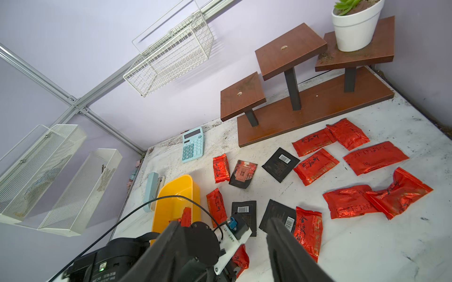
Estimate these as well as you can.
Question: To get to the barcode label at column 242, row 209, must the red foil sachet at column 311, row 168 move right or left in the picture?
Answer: left

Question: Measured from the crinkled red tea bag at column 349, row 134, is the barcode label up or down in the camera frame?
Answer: down

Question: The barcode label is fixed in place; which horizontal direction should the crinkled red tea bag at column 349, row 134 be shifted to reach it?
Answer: left

